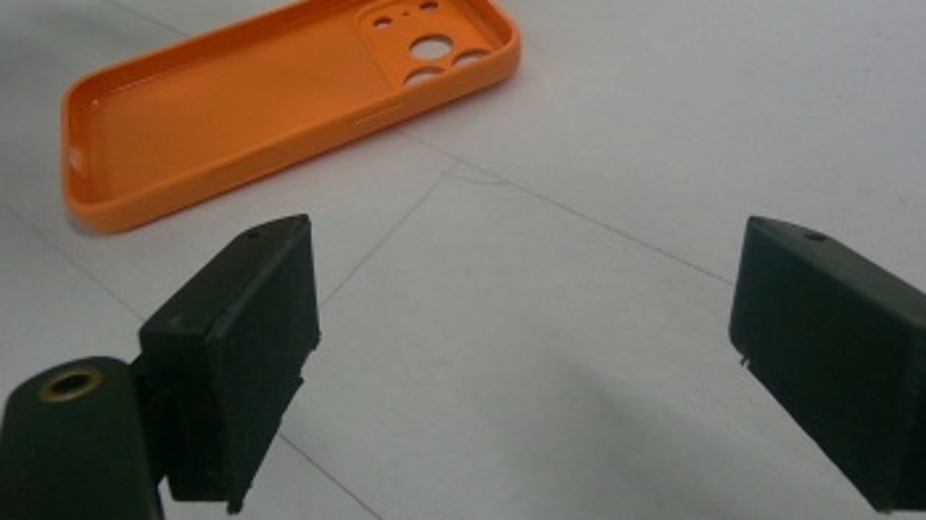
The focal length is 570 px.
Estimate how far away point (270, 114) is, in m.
0.196
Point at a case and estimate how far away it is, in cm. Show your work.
Pixel: (283, 85)
Endpoints: (61, 170), (495, 5)
Apparent size = sqrt((495 - 61)**2 + (170 - 5)**2) = 464 px
True size ~ 15.5 cm
Depth = focal length * true size / apparent size = 570 * 15.5 / 464 = 19.0 cm
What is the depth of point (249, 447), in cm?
6.6
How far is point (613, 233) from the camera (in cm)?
15.8
